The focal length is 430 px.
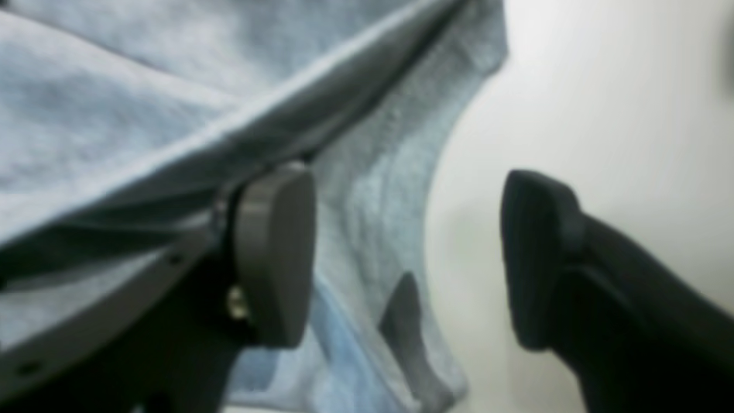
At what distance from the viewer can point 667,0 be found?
160 mm

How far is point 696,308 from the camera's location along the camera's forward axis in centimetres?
5.7

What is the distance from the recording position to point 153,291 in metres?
0.071

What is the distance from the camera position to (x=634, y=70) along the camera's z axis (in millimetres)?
161

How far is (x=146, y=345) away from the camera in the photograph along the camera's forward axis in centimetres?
6.6

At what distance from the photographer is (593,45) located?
162 millimetres

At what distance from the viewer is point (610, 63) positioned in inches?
6.37

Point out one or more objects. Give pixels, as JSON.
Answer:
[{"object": "T-shirt", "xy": [101, 101]}]

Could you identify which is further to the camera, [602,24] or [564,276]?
[602,24]

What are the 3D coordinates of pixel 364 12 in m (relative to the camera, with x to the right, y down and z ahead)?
(-0.001, -0.074, 0.167)

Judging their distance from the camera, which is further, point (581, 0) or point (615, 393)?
point (581, 0)

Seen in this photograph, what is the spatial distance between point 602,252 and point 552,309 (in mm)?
15

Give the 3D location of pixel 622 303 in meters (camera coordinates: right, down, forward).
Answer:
(0.040, 0.015, 0.062)

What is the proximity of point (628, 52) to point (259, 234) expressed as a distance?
0.161 metres

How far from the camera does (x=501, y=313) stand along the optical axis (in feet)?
0.536

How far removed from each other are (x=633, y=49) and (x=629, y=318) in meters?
0.143

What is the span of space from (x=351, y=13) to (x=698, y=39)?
137 millimetres
